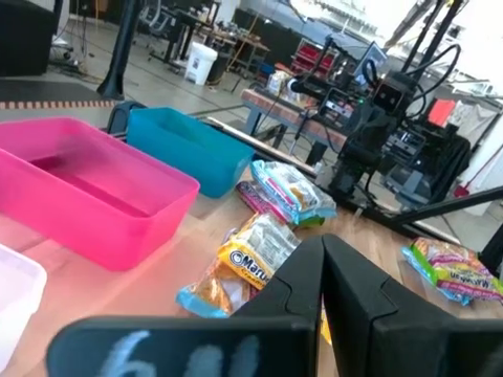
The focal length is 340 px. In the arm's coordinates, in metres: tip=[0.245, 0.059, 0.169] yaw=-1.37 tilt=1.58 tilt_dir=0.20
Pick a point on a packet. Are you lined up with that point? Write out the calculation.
Packet: at (304, 203)
Where the gripper would land if it went straight down: below the picture
Offset right in the picture: about 0.058 m
Offset up in the picture: about 0.380 m
Picture right, in the arm's axes = (cos(yaw), sin(yaw)) = (cos(-1.37), sin(-1.37)) = (0.199, -0.980)
Picture up, in the arm's axes = (-sin(yaw), cos(yaw)) = (0.980, 0.199)
Move = offset right * picture right + offset up * picture up = 0.058 * (0.199, -0.980) + 0.380 * (0.980, 0.199) = (0.384, 0.019) m
New position = tip + move = (0.245, 0.059) + (0.384, 0.019) = (0.629, 0.078) m
Distance to move = sqrt(0.384^2 + 0.019^2) = 0.384 m
Lined up (within 0.02 m)? 0.384 >= 0.02, so no
